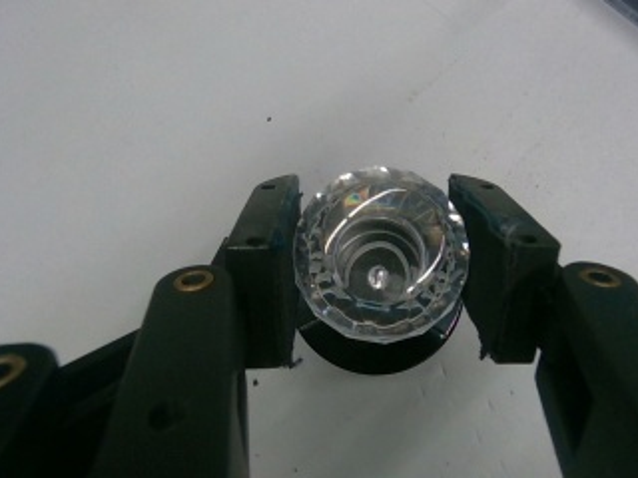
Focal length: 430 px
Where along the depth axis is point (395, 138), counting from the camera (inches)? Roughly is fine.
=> approx. 6 in
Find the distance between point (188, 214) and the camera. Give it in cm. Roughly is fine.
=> approx. 16 cm
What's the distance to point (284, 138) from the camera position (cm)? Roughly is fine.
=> approx. 17 cm
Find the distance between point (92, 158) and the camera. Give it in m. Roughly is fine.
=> approx. 0.17 m
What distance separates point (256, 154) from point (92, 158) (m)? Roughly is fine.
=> approx. 0.06 m
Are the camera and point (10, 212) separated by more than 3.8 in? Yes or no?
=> yes
